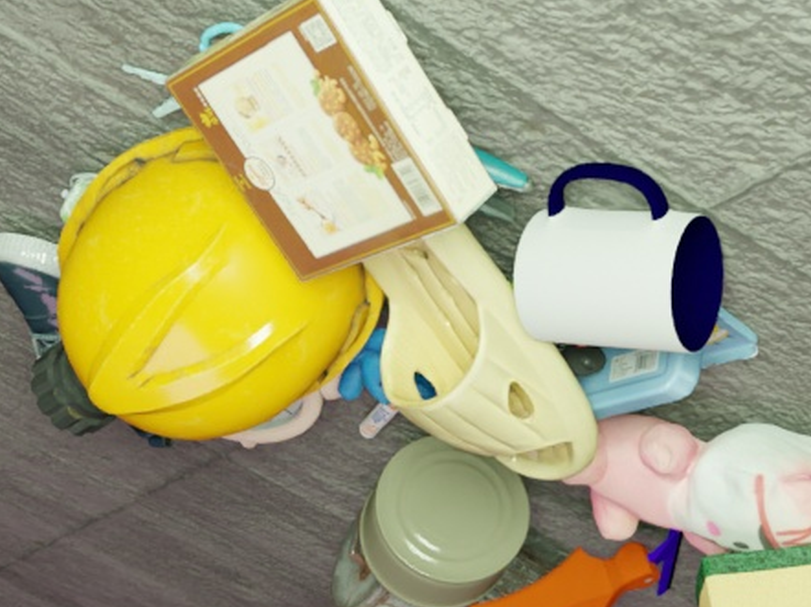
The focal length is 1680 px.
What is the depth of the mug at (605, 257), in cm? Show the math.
Edges: (514, 261), (724, 261)
Physical size ≈ 12.0 cm
Apparent size = 724 − 514 = 210 px
Depth = focal length × physical size / apparent size = 1680 × 12.0 / 210 = 96.0 cm
